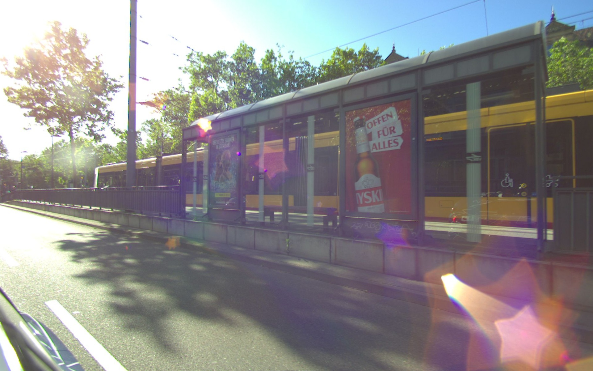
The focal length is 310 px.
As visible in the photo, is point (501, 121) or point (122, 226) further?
point (122, 226)

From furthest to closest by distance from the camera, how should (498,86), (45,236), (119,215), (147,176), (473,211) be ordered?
(147,176)
(119,215)
(45,236)
(498,86)
(473,211)

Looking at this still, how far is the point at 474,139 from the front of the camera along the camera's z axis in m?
4.11

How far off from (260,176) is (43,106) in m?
16.5

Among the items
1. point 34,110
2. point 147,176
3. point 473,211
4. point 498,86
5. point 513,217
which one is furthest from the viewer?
point 147,176

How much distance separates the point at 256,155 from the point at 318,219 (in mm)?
1967

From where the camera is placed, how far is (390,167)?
188 inches

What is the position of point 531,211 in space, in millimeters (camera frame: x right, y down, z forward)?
(5085, 567, 6544)

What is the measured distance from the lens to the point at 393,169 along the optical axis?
188 inches

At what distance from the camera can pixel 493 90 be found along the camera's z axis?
215 inches

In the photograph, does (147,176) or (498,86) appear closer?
(498,86)

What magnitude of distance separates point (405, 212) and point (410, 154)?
86cm

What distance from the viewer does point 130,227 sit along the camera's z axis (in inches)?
400

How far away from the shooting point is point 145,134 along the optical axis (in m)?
59.0

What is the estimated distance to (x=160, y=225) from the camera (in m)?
9.47

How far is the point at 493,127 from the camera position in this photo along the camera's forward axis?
710cm

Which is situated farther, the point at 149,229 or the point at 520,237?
the point at 149,229

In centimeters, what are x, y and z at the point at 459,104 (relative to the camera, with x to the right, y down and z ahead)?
(317, -148, 583)

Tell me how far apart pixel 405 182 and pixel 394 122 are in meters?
0.93

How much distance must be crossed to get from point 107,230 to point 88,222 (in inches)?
127

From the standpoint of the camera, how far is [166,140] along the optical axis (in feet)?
165

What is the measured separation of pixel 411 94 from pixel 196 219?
6.08m

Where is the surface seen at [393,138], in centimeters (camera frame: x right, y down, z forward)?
(158, -70, 481)
